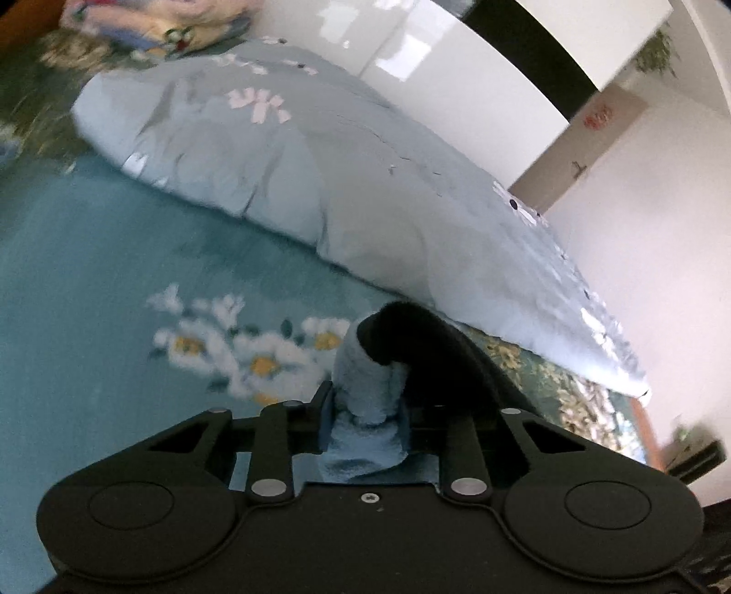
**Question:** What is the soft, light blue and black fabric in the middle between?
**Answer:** It is between the two black jaws of the gripper.

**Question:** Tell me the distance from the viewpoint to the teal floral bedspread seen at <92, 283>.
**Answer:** 0.2 m

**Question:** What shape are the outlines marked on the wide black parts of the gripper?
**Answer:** They are oval.

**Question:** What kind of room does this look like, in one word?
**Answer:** Bedroom

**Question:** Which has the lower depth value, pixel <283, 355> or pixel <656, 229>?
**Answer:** Pixel <283, 355>

